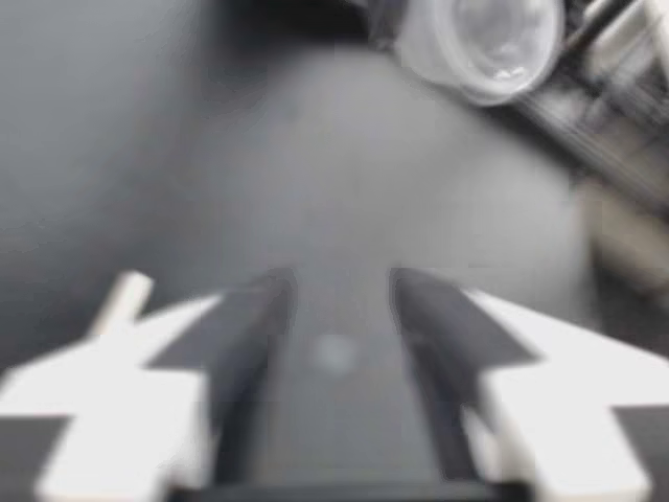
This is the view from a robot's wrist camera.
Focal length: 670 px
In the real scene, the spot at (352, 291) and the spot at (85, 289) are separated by 15 cm, point to point.
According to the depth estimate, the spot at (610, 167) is 63 cm from the camera.
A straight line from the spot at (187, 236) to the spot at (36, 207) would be 7 cm long.
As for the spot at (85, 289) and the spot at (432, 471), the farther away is the spot at (432, 471).
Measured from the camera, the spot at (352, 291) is 38 cm away.
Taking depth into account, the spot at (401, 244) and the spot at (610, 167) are 31 cm apart.
